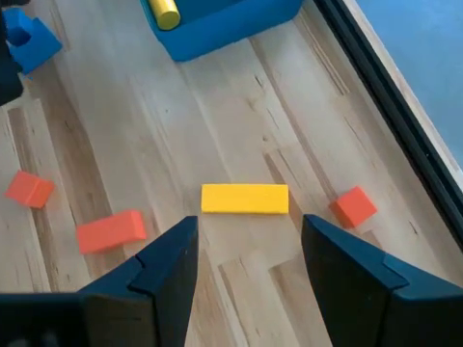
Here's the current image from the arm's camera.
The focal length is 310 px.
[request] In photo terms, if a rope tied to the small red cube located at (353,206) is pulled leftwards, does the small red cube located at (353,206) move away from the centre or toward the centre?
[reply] Toward the centre
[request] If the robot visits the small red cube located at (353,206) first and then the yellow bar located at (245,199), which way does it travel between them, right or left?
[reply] Left
